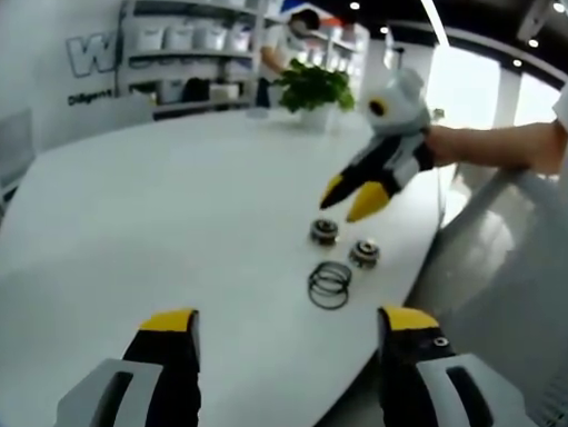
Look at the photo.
The point at (153,30) is at a depth of 4 feet.
The estimated depth of the point at (329,21) from the camera is 10 feet.
In this image, the depth of the point at (130,41) is roughly 4 feet.
The point at (215,38) appears at a camera distance of 6 feet.
Of the point at (275,296) and the point at (212,338), the one in front from the camera's view is the point at (212,338).
